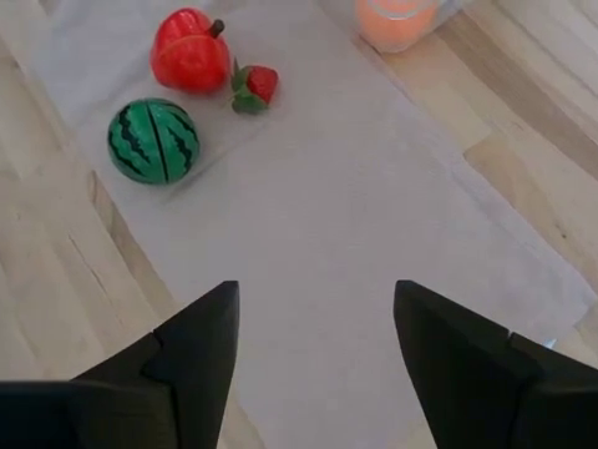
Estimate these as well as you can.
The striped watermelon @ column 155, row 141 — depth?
about 26.4cm

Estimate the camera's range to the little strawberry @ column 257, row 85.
about 29.6cm

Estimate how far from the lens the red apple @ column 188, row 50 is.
about 28.3cm

